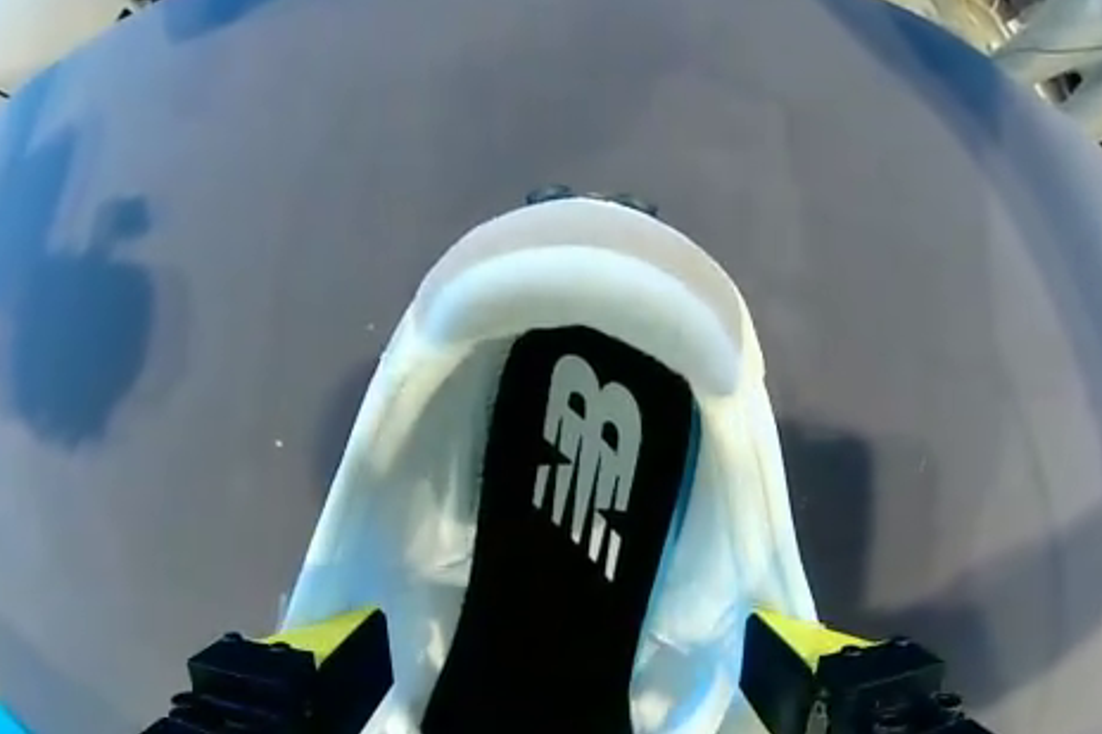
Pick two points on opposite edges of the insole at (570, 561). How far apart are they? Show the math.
Actual size ~ 5.3 cm
Edge pixels: (475, 542), (654, 579)
Size in the image = sqrt((654 - 475)**2 + (579 - 542)**2) = 183 px
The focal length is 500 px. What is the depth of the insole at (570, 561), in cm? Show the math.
Depth = focal length * actual size / size in the image = 500 * 5.3 / 183 = 14.5 cm
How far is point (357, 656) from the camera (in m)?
0.084
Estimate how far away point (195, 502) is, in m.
0.180
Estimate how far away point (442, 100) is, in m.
0.175
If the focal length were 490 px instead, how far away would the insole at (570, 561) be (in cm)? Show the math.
Depth = focal length * actual size / size in the image = 490 * 5.3 / 183 = 14.2 cm
